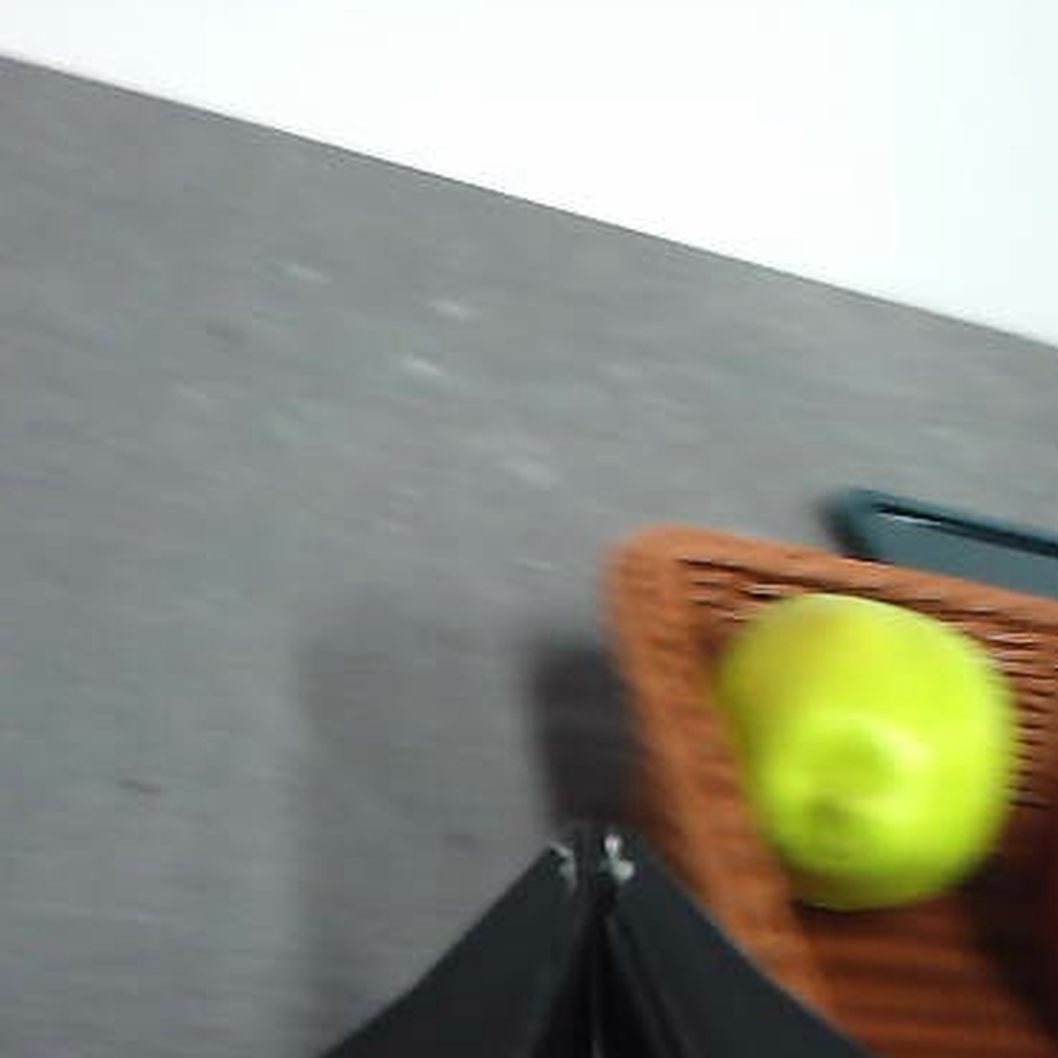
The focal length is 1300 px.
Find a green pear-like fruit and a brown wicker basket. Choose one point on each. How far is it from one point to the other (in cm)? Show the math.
Green pear-like fruit: at (870, 718), depth ≈ 26.5 cm
Brown wicker basket: at (921, 979), depth ≈ 30.2 cm
Gap in the image plane ≈ 6.6 cm
Depth gap = 30.2 - 26.5 = 3.7 cm
Distance = √(gap in the image plane² + depth gap²) = √(6.6² + 3.7²) = 7.6 cm
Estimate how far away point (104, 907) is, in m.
0.26
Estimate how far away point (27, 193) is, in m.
0.53
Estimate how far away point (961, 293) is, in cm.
83.5
